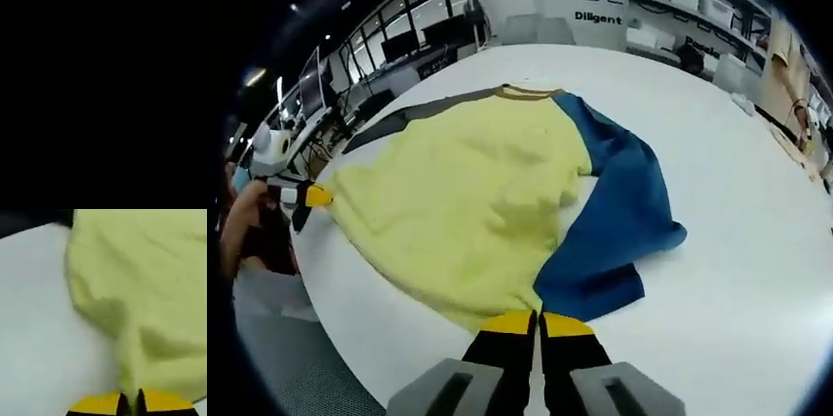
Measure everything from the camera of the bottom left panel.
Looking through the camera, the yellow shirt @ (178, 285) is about 219 mm away.
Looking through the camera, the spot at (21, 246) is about 207 mm away.
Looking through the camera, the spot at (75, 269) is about 202 mm away.
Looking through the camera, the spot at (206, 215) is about 328 mm away.
